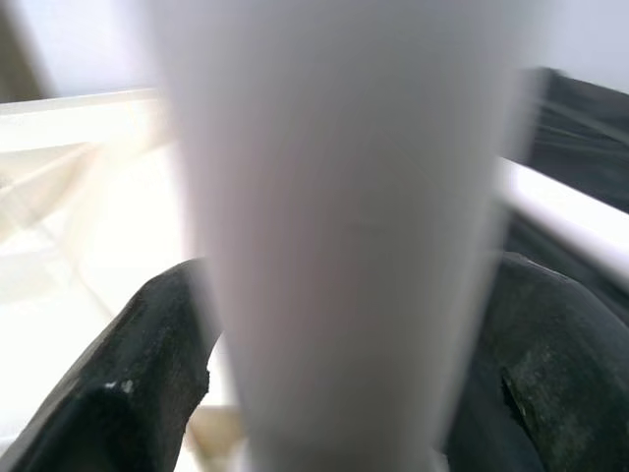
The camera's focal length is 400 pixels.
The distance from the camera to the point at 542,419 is 0.064 m.
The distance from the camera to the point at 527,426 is 0.067 m.
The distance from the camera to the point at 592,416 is 0.057 m.
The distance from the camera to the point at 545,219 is 0.242 m.
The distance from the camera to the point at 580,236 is 0.224 m.
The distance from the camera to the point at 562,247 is 0.233 m.
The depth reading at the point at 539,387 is 0.066 m.
